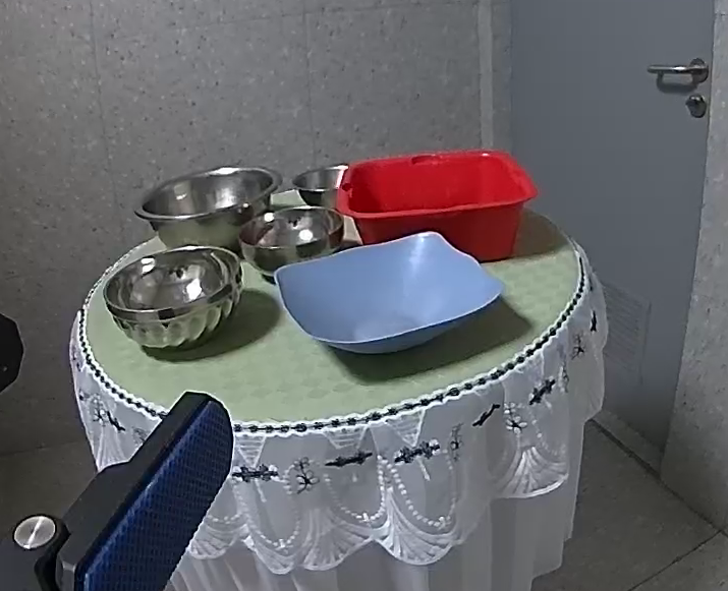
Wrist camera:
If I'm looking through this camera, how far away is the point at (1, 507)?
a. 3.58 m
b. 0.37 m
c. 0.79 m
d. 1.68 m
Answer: d
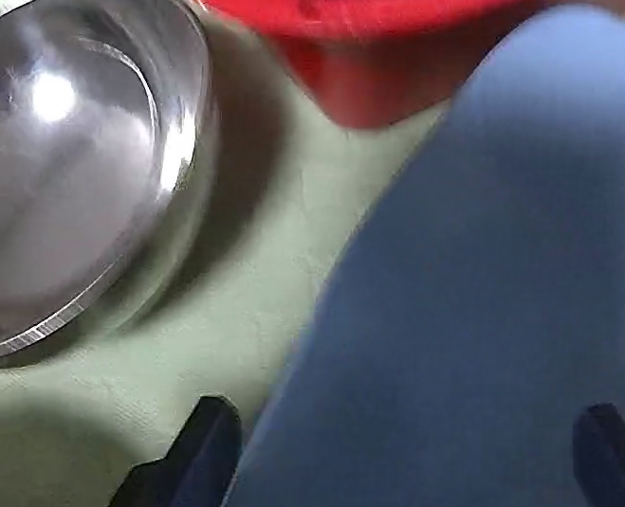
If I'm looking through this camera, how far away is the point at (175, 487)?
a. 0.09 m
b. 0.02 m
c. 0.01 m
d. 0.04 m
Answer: a
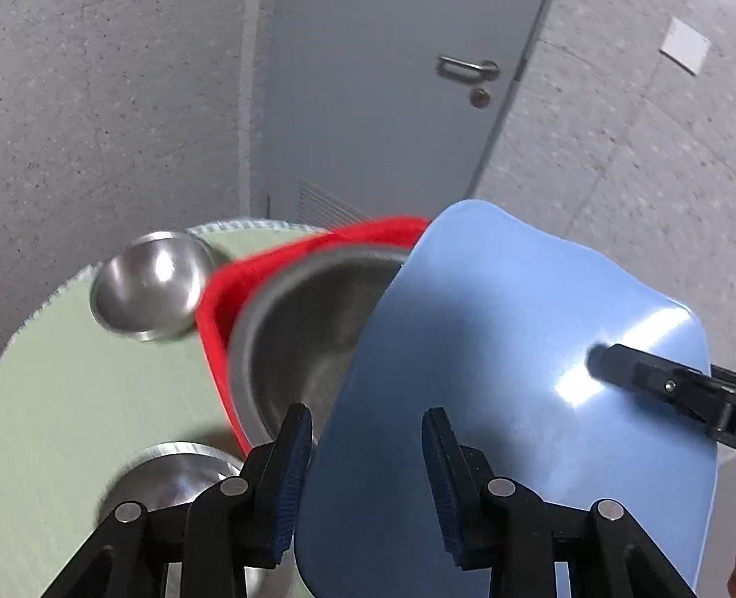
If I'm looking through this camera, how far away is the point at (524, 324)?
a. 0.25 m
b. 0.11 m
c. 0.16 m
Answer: c
